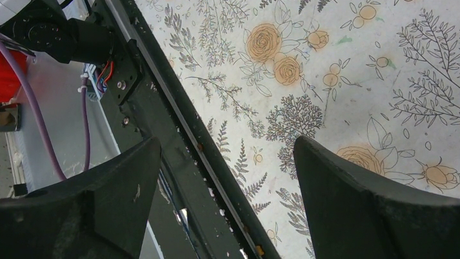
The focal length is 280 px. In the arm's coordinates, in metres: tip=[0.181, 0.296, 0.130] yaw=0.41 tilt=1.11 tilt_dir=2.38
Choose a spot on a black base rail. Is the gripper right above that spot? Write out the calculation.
Black base rail: at (166, 117)
Going straight down, the gripper lands at: (315, 137)
Error right in the image ≈ -0.198 m
Error up in the image ≈ 0.026 m
Image right, in the arm's axes = (cos(yaw), sin(yaw)) = (cos(0.41), sin(0.41)) = (0.917, 0.399)
Image up, in the arm's axes = (-sin(yaw), cos(yaw)) = (-0.399, 0.917)
Move = error right × image right + error up × image up = -0.198 × (0.917, 0.399) + 0.026 × (-0.399, 0.917) = (-0.192, -0.055) m
Goal = tip + move = (0.181, 0.296) + (-0.192, -0.055) = (-0.011, 0.241) m
Distance to move = √((-0.192)² + (-0.055)²) = 0.200 m
Lined up (within 0.02 m)? 0.200 ≥ 0.02, so no
